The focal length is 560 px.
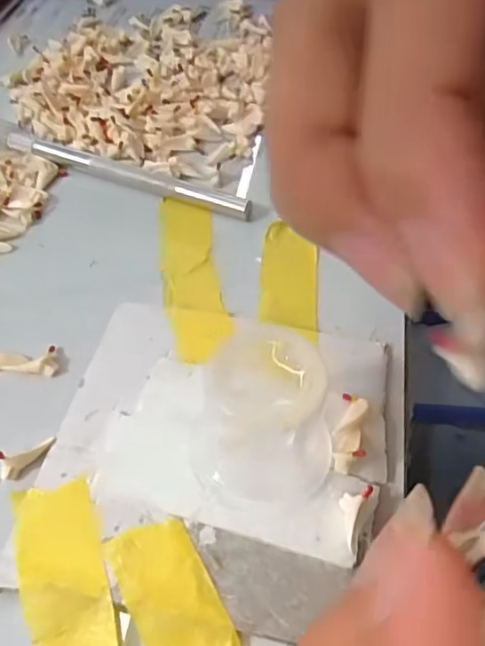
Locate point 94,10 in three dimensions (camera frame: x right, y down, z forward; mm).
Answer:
(-84, -176, 334)

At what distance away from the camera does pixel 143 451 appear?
0.150 m

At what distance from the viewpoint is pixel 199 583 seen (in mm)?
130

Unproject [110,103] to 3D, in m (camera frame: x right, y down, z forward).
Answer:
(-0.060, -0.098, 0.262)

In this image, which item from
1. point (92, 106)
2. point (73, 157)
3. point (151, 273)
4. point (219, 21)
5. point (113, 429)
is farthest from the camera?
point (219, 21)

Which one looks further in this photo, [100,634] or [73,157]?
[73,157]

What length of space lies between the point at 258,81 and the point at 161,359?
0.169 m

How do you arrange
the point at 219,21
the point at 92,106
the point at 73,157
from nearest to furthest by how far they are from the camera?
the point at 73,157 < the point at 92,106 < the point at 219,21

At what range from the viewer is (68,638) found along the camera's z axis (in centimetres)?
12.4

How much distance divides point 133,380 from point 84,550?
0.052 metres

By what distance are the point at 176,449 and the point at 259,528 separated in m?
0.031

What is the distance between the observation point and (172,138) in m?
0.246

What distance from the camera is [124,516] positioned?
0.140 meters

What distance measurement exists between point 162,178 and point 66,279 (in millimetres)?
58

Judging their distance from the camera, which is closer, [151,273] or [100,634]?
[100,634]

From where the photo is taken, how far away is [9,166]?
0.232 m

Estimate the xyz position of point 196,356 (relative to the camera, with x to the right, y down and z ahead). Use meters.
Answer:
(-0.014, 0.011, 0.172)

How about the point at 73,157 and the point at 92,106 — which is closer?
the point at 73,157

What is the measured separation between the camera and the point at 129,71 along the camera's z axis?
0.964 ft

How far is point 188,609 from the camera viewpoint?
126 millimetres

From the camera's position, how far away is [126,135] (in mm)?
241

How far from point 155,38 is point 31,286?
17.9 cm
